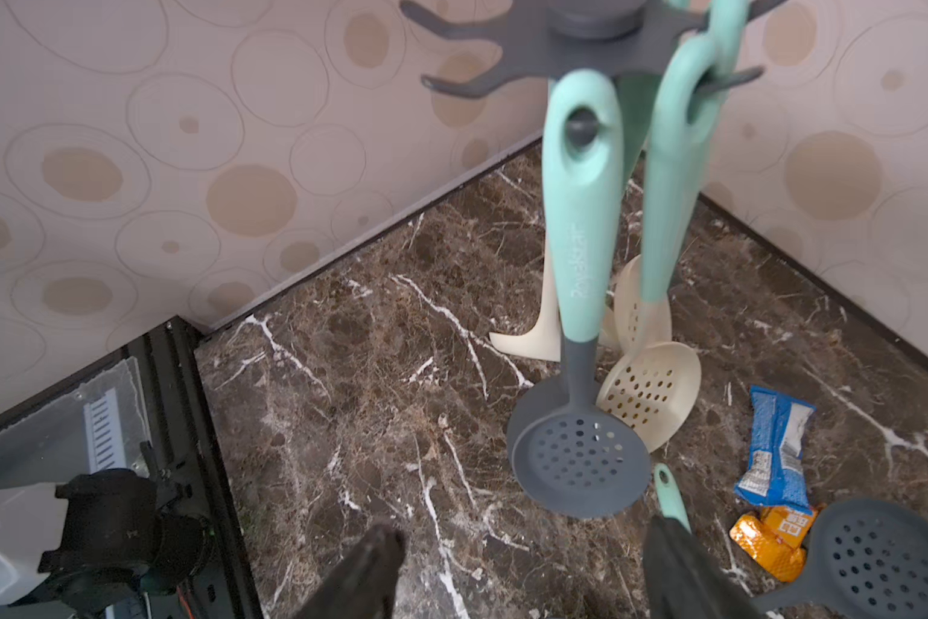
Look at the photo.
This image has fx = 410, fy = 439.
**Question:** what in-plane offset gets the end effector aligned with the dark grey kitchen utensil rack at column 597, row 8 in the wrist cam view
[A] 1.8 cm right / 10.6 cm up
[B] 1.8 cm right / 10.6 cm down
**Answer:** [A]

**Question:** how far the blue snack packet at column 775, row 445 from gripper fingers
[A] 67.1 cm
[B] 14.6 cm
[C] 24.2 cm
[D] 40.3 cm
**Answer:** [D]

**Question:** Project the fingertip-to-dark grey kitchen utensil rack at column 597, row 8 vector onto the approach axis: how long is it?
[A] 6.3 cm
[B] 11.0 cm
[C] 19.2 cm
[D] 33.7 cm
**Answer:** [A]

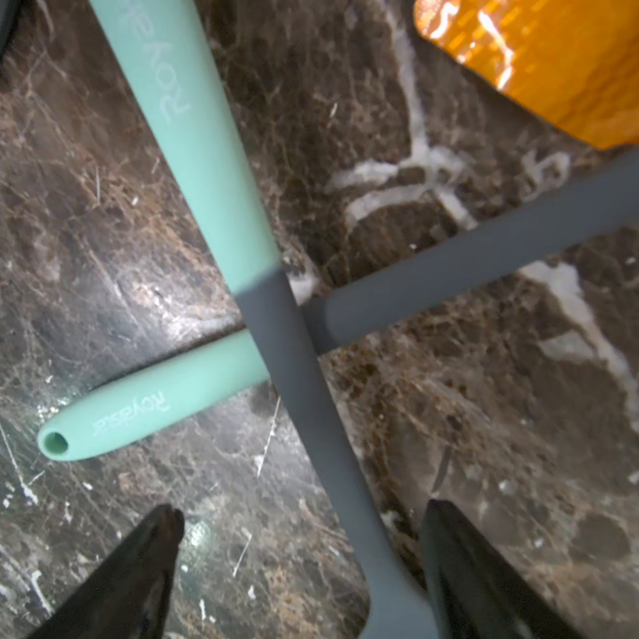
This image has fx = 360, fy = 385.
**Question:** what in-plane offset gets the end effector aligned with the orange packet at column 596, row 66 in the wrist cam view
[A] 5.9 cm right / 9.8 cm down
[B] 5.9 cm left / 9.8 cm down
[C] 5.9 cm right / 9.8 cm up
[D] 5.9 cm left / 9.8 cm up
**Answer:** [C]

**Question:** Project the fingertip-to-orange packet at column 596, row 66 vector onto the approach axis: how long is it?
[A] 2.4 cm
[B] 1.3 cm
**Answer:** [A]

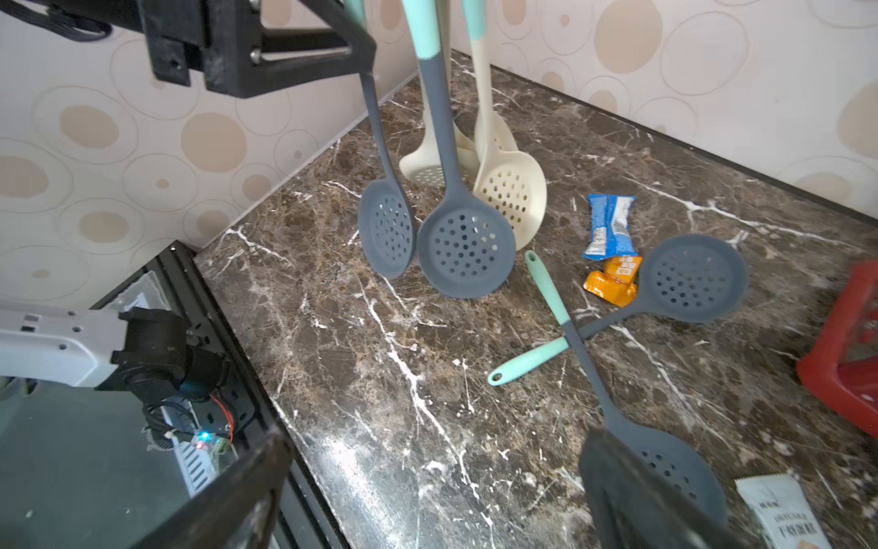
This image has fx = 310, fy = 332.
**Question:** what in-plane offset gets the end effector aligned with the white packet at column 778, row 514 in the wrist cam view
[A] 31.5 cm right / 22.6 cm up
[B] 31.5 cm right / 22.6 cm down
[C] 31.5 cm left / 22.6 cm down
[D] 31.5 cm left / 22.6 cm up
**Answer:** [B]

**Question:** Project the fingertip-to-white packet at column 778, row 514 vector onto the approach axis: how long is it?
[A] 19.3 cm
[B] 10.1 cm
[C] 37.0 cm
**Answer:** [B]

